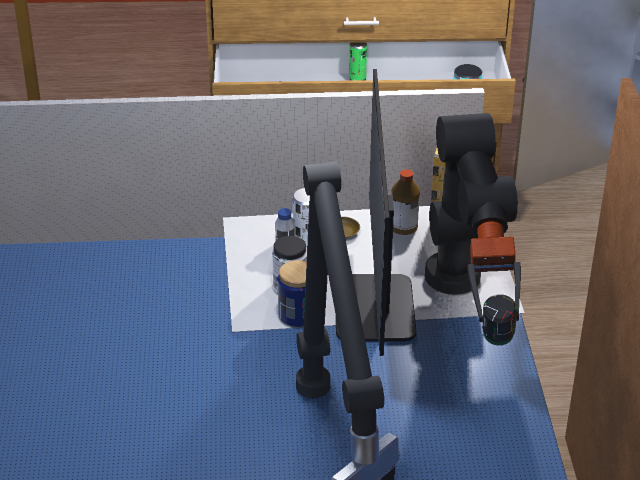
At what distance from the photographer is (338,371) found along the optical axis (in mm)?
2784

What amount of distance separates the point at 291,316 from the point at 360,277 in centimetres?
22.1

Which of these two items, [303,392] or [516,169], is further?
[516,169]

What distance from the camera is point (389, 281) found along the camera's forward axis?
286.4 centimetres

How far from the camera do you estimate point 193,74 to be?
5.171m

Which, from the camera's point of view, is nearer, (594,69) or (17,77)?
(594,69)

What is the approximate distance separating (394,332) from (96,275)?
686 millimetres

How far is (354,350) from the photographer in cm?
219.7

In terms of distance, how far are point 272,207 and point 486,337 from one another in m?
1.020

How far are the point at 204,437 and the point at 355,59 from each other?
1744 millimetres

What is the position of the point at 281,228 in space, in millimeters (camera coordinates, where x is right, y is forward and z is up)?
(-87, 3067, 26)

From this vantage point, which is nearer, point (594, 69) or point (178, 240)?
point (178, 240)

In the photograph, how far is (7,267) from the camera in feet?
10.024

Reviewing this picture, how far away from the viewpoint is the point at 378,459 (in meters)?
2.264

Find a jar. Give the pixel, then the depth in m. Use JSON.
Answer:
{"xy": [292, 293], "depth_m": 2.833}

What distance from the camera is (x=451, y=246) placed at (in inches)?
115.51

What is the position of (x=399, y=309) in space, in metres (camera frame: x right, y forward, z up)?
(0.171, 2.926, -0.149)

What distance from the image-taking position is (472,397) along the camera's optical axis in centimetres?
272.4
